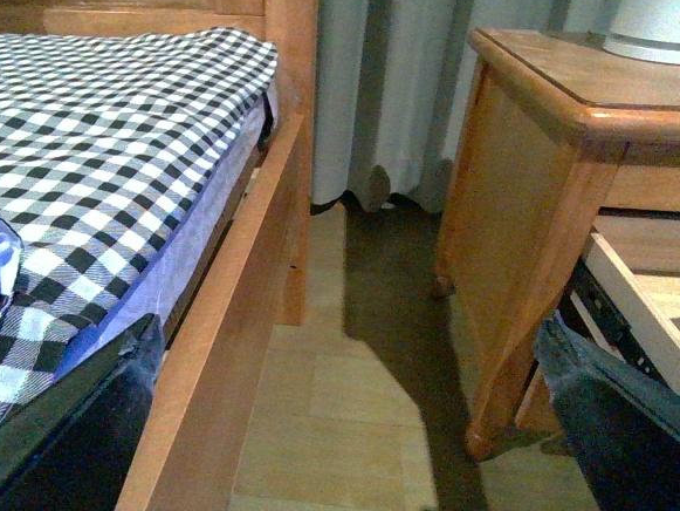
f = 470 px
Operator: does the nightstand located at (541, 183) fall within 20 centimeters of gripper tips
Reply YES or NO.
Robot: NO
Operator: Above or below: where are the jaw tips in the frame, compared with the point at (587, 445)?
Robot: above
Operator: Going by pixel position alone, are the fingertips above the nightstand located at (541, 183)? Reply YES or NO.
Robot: NO
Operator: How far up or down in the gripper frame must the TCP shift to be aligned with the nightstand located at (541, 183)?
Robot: down: 11.5 centimeters
